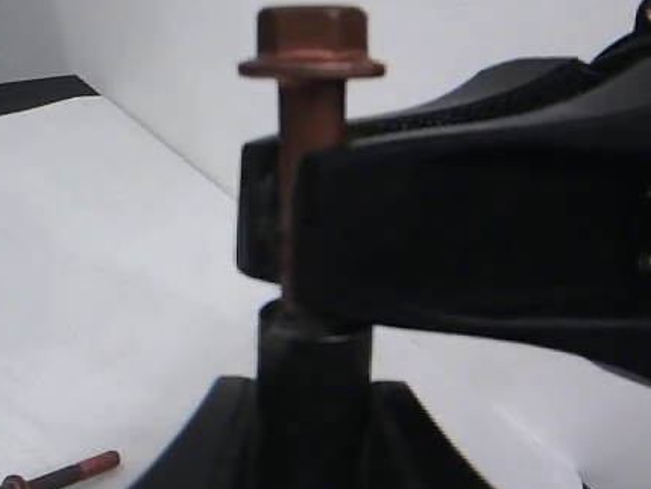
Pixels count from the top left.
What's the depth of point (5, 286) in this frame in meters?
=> The range from the camera to point (5, 286) is 0.478 m.
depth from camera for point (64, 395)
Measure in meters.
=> The z-distance from the camera to point (64, 395) is 0.438 m.
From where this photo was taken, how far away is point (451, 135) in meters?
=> From where the picture was taken, point (451, 135) is about 0.100 m away.
